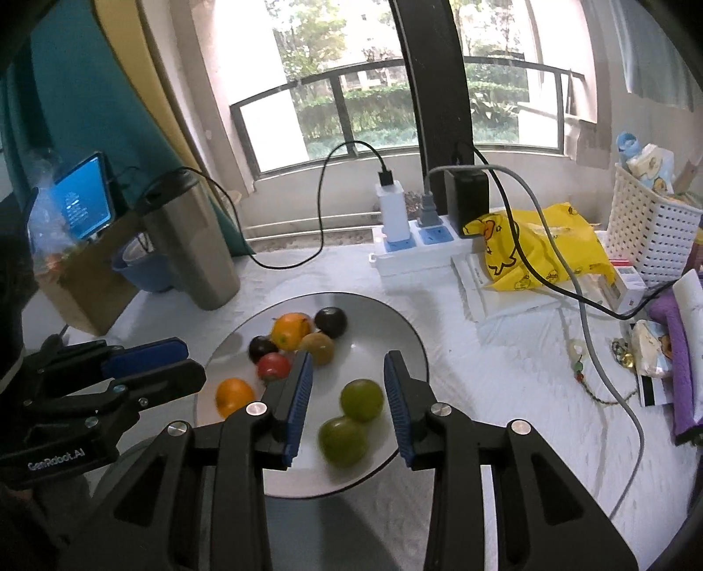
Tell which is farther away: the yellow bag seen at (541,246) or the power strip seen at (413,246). the power strip
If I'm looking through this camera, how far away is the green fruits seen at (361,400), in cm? 15.5 centimetres
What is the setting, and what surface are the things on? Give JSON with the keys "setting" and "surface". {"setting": "indoors beside a window", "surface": "white covered tabletop"}
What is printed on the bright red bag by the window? The bag is yellow, with a cartoon figure on it.
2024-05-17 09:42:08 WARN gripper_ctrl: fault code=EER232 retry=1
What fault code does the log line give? EER232
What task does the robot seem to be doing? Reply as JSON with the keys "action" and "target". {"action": "reaching to pick up or place", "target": "round fruit on a plate"}
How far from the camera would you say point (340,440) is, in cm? 13.2 centimetres
